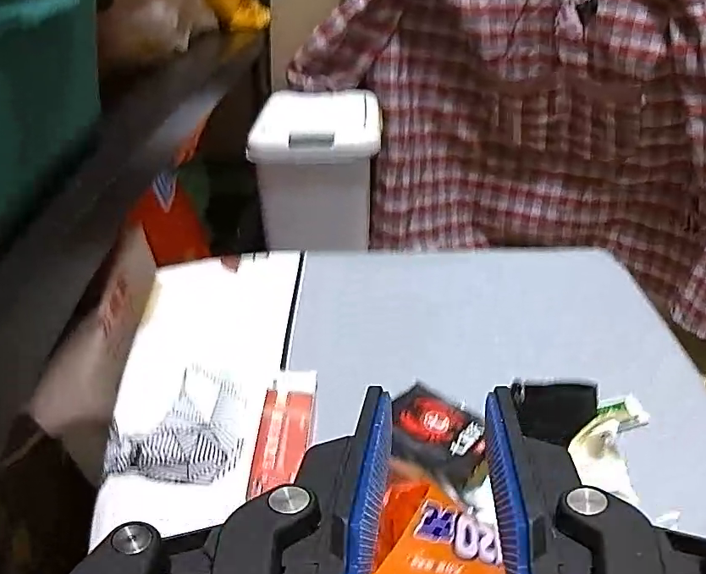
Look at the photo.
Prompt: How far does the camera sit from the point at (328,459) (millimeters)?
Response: ~97 mm

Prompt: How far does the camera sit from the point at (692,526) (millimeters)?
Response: ~272 mm

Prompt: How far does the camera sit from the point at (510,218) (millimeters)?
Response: ~1014 mm

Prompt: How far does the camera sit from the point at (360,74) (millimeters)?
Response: ~847 mm

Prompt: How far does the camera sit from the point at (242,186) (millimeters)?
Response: ~979 mm

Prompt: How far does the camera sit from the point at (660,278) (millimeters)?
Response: ~870 mm

